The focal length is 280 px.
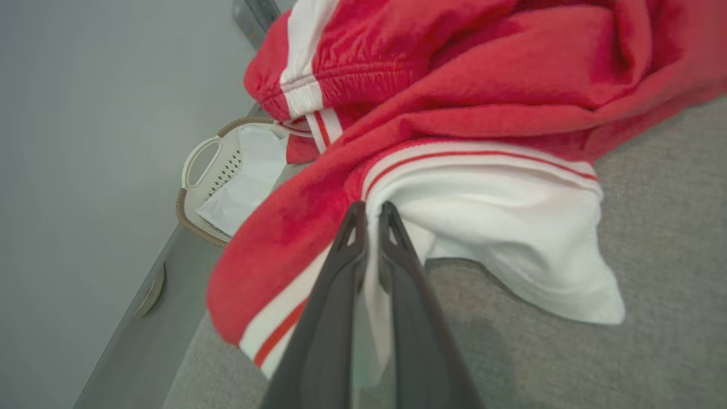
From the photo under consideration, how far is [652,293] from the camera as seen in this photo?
0.099 meters

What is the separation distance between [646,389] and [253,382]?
16.6 centimetres

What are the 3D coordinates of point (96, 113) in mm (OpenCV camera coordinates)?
(-365, -112, 361)

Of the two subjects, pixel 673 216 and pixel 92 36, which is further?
pixel 92 36

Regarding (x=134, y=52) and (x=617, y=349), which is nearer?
(x=617, y=349)

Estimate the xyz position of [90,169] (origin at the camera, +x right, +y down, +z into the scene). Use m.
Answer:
(-0.380, -0.036, 0.368)

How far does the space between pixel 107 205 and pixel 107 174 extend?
48 millimetres

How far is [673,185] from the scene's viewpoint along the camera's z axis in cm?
11.2

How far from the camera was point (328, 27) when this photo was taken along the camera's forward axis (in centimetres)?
14.1

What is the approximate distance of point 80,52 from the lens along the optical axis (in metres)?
0.332

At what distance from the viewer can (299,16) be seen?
14.9 cm

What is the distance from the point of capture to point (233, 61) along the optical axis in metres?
0.528

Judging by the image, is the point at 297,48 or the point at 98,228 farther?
the point at 98,228

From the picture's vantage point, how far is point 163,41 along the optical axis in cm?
41.5

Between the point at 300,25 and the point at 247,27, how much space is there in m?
0.498

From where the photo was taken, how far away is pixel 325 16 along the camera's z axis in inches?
5.56

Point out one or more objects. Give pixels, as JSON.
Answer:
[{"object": "red garment", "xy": [483, 85]}]

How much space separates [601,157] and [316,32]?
0.500 ft
